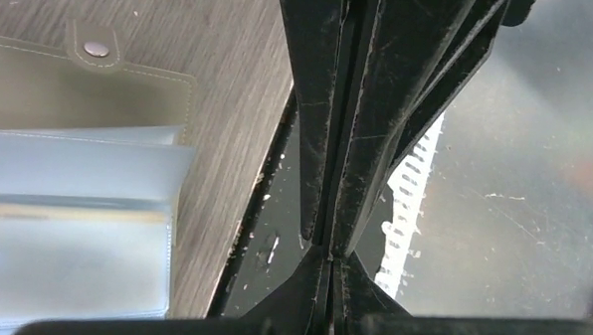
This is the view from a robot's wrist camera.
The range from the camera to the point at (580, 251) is 44 cm.
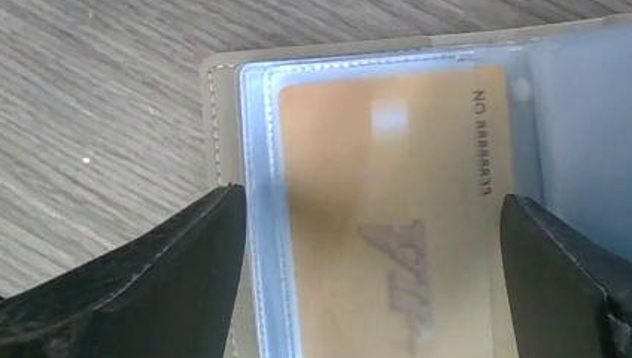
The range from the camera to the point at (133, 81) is 18 cm.
